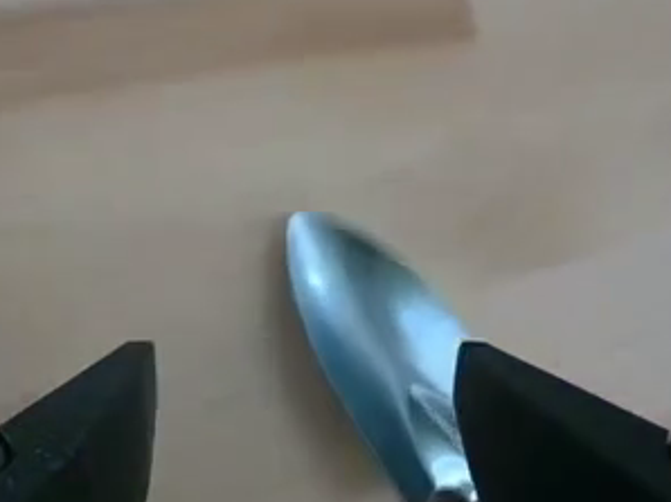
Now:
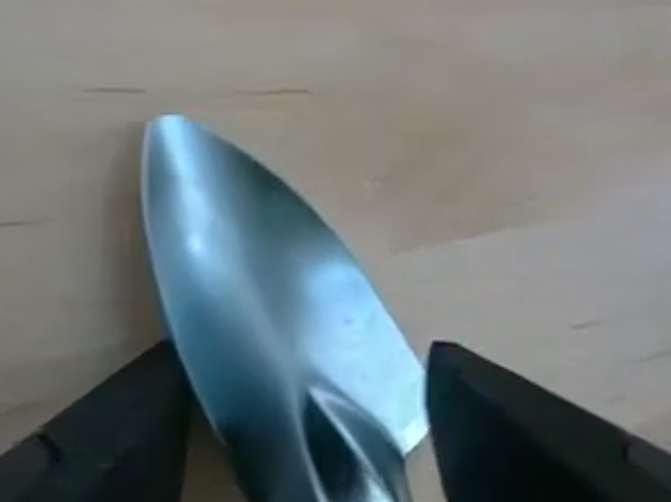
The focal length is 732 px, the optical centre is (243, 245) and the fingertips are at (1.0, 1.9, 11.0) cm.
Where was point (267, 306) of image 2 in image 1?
[376, 335]
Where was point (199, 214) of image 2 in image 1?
[331, 272]
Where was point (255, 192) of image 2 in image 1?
[368, 254]
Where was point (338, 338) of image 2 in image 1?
[426, 352]
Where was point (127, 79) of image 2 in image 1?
[278, 185]
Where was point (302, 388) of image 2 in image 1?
[404, 386]
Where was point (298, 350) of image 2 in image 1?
[399, 361]
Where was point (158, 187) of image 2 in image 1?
[304, 257]
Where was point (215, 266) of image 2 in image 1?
[340, 306]
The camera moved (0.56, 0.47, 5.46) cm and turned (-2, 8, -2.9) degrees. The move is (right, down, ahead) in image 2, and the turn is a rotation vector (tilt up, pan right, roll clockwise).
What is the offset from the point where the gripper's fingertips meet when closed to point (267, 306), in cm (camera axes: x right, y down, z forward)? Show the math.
Match in image 1: (376, 335)
Lens distortion: small
With the camera's turn undone = (376, 335) rotated by (2, -8, 2.9) degrees = (268, 312)
Disparity in y = 312 - 306 = 6 px, too small to triangulate
Depth by eye ≈ 9.6 cm
Right of the camera = (x - centre x) · depth / focal length = (267 - 243) · 9.6 / 732 = 0.3 cm
Down from the camera = (y - centre y) · depth / focal length = (306 - 245) · 9.6 / 732 = 0.8 cm
Offset = (right, down, depth) - fingertips = (0.3, 0.8, 9.6) - (1.0, 1.9, 11.0) = (-0.7, -1.1, -1.4) cm
If I closed now, would that point be between the fingertips? maybe
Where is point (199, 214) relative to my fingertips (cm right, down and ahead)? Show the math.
Match in image 1: (331, 272)
Lens distortion: small
With the camera's turn undone = (331, 272) rotated by (2, -8, 2.9) degrees = (228, 248)
Disparity in y = 248 - 214 = 34 px
Pixels from centre = 248 - 245 = 3 px
Depth = (focal length · move down - pixels from centre · move ahead) / disparity = (732 · 0.47 - 3 · 5.46) / 34 = (344.04 - 16.38) / 34 = 327.66 / 34 = 9.6 cm
Right of the camera = (x - centre x) · depth / focal length = (199 - 243) · 9.6 / 732 = -0.6 cm
Down from the camera = (y - centre y) · depth / focal length = (214 - 245) · 9.6 / 732 = -0.4 cm
Offset = (right, down, depth) - fingertips = (-0.6, -0.4, 9.6) - (1.0, 1.9, 11.0) = (-1.6, -2.3, -1.4) cm
If I closed now, would that point be between the fingertips? no
